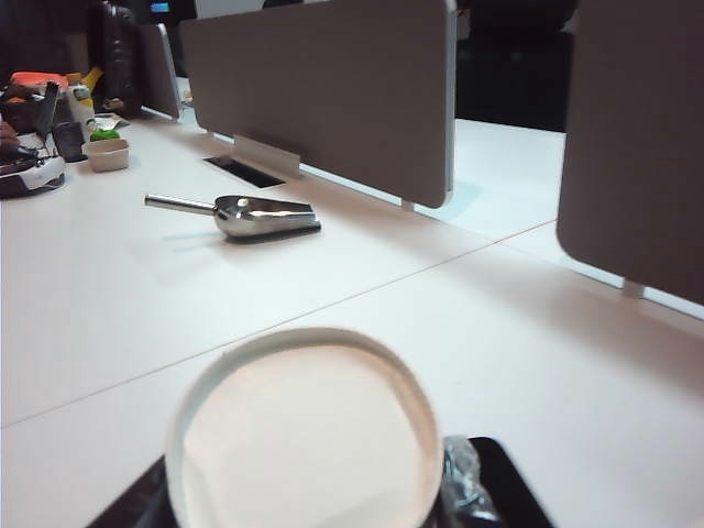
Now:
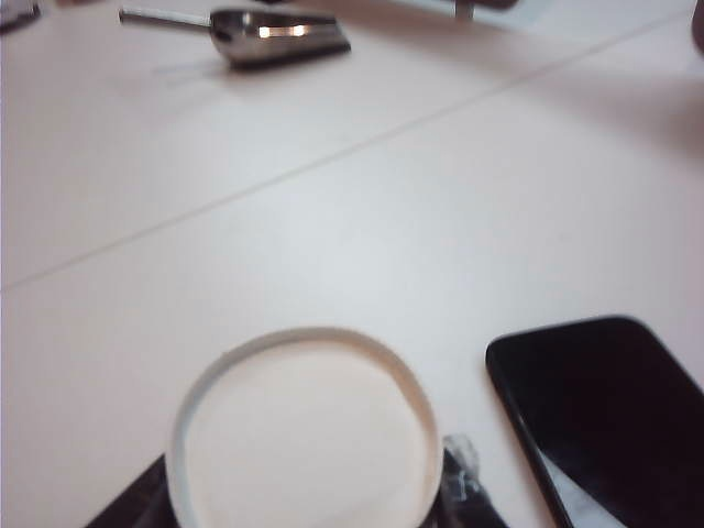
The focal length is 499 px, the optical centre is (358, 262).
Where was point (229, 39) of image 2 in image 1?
[227, 217]
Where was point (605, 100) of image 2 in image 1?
[500, 280]
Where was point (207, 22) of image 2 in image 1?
[212, 205]
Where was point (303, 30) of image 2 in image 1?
[286, 214]
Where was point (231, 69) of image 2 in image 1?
[227, 241]
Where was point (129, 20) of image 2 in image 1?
[152, 202]
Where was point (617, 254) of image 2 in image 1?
[492, 392]
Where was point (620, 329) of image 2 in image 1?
[483, 441]
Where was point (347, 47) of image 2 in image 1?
[318, 228]
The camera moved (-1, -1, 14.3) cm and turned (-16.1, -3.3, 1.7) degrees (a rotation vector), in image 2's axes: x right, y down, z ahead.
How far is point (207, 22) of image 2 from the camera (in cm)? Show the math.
Same point in image 1: (212, 205)
Lens distortion: small
Without the rotation = (212, 205) rotated by (16.1, 3.3, -1.7) degrees = (229, 61)
Disparity in y = 61 − 22 = 39 px
Pixels from centre = 61 − 262 = -201 px
Depth = (focal length × move down − pixels from centre × move ahead) ÷ disparity = (499 × (-1) − (-201) × 14.3) ÷ 39 = (-499 − (-2874.3)) ÷ 39 = 2375.3 ÷ 39 = 60.9 cm
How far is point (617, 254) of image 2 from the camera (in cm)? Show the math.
Same point in image 1: (492, 392)
Lens distortion: small
Without the rotation = (492, 392) rotated by (16.1, 3.3, -1.7) degrees = (520, 246)
Disparity in x = 520 − 617 = -97 px
Pixels from centre = 520 − 358 = 162 px
Depth = (focal length × move right − pixels from centre × move ahead) ÷ disparity = (499 × (-1) − 162 × 14.3) ÷ (-97) = (-499 − 2316.6) ÷ (-97) = -2815.6 ÷ (-97) = 29.0 cm
